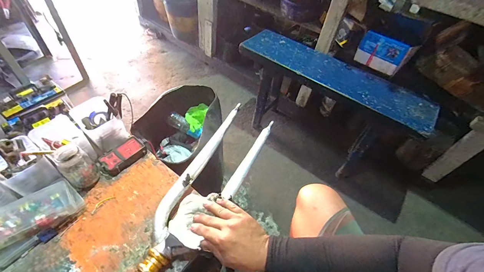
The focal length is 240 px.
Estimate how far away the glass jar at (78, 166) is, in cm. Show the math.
Opposite edges: (59, 147), (93, 186)
True span ~ 12.0 cm
Span in pixels = sqrt((93 - 59)**2 + (186 - 147)**2) = 52 px
Distance from the camera = focal length * true span / span in pixels = 240 * 12.0 / 52 = 55.4 cm
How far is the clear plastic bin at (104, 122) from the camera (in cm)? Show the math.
Opposite edges: (74, 122), (125, 94)
True span ~ 15.8 cm
Span in pixels = sqrt((125 - 74)**2 + (122 - 94)**2) = 58 px
Distance from the camera = focal length * true span / span in pixels = 240 * 15.8 / 58 = 65.4 cm
